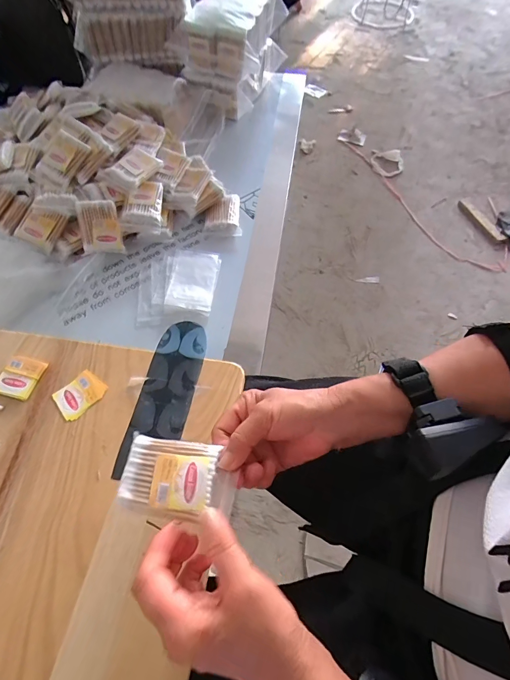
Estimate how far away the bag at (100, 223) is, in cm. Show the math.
Opposite edges: (100, 200), (100, 252)
True span ~ 8.0 cm
Span in the image = 252 - 200 = 52 px
Focal length ~ 350 px
Depth = focal length * true span / span in the image = 350 * 8.0 / 52 = 53.8 cm
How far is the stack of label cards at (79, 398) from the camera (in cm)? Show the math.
Opposite edges: (60, 413), (103, 382)
True span ~ 6.1 cm
Span in the image = sqrt((103 - 60)**2 + (413 - 382)**2) = 53 px
Depth = focal length * true span / span in the image = 350 * 6.1 / 53 = 40.3 cm
